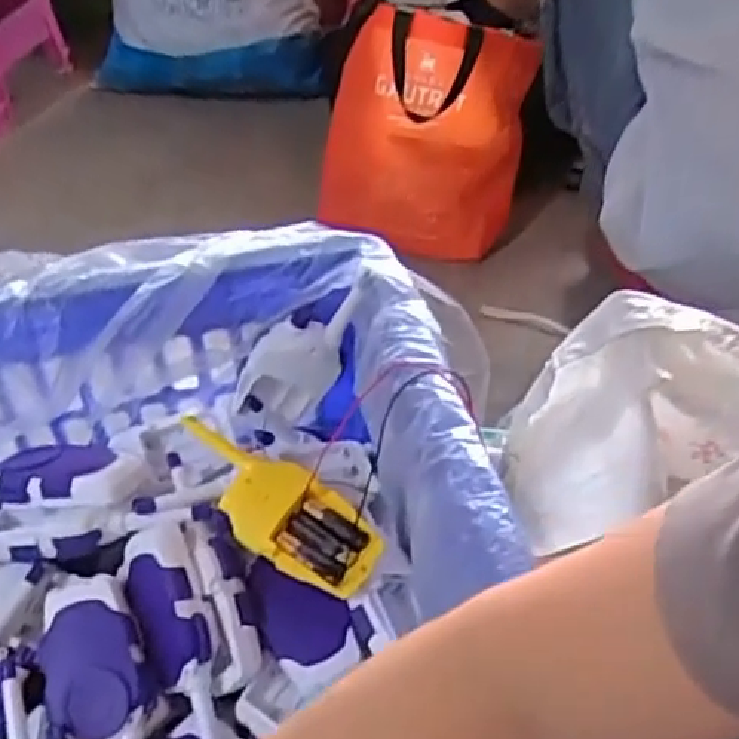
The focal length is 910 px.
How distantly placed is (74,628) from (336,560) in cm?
17.7

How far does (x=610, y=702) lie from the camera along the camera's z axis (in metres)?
0.306

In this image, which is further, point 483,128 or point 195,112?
point 195,112

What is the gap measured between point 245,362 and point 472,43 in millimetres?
769

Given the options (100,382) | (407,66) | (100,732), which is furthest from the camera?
(407,66)

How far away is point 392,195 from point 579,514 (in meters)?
0.910

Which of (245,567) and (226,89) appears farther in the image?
(226,89)

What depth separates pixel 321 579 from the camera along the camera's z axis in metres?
0.599

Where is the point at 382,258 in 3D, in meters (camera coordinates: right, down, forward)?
(0.009, -0.077, 0.638)

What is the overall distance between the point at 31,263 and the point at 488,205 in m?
0.644

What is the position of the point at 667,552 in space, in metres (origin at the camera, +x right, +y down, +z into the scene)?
(0.090, 0.056, 0.274)

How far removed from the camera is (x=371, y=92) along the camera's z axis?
124.4 cm

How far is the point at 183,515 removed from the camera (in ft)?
2.060

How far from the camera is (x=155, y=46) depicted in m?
1.688

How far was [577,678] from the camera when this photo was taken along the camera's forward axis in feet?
1.018

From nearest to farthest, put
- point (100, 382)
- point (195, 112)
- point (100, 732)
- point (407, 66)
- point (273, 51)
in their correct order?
point (100, 732) < point (100, 382) < point (407, 66) < point (273, 51) < point (195, 112)

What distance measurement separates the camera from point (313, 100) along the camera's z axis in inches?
70.76

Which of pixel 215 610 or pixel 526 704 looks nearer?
pixel 526 704

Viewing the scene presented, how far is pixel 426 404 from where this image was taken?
0.535m

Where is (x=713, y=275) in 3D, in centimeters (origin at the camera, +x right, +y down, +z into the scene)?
(43.7, -11.9, 116.5)

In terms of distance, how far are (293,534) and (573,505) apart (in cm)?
20.3

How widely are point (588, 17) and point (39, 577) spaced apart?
3.063 ft

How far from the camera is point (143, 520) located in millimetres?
625
